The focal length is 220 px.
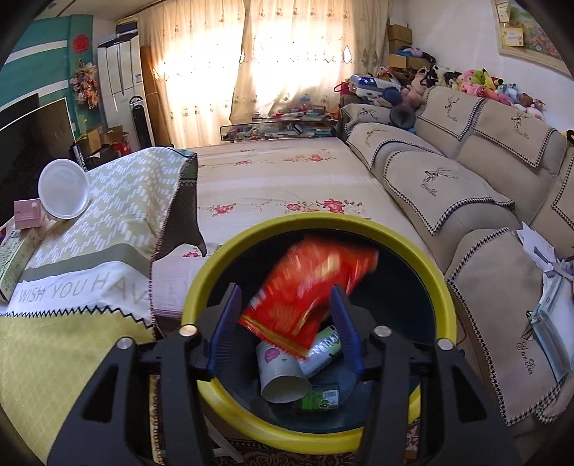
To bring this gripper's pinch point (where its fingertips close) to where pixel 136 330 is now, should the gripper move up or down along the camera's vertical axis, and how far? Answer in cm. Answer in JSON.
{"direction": "down", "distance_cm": 2.6}

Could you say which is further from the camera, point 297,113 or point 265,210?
point 297,113

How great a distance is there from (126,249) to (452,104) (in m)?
1.909

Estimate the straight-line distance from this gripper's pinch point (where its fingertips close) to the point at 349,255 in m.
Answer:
0.114

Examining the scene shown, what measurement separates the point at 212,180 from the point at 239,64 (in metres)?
1.628

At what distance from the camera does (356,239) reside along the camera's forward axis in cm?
23.7

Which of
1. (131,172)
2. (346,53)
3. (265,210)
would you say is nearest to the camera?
(131,172)

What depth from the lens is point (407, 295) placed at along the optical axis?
0.653ft

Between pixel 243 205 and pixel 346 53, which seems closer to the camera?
pixel 243 205

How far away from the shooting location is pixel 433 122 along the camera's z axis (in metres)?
1.277

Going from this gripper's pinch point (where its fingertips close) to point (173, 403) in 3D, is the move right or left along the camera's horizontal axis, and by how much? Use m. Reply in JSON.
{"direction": "left", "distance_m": 0.031}

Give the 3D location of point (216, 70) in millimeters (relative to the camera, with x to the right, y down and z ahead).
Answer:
(-775, -1873, 1911)

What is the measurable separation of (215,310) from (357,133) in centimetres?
178.3

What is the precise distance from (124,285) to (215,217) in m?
0.974

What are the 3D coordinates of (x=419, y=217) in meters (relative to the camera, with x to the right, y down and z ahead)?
(0.591, -0.075, 0.834)

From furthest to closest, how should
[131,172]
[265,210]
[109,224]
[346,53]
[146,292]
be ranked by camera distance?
[346,53], [265,210], [131,172], [109,224], [146,292]

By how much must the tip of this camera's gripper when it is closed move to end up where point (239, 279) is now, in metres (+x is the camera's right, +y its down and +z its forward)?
(-0.047, 0.010, 0.093)

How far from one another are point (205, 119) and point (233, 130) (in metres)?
0.450

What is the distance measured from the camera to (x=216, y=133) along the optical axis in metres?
2.395

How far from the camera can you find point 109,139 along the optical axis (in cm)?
148.9

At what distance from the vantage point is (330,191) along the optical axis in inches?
48.64

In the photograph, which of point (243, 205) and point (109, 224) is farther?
point (243, 205)

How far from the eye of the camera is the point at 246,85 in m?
2.101

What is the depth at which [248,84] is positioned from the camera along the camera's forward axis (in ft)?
6.883

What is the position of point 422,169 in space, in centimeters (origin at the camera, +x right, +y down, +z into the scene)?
(65.1, -31.0, 86.3)

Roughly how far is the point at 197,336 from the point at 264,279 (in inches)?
6.90

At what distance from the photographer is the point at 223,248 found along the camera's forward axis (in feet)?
0.695
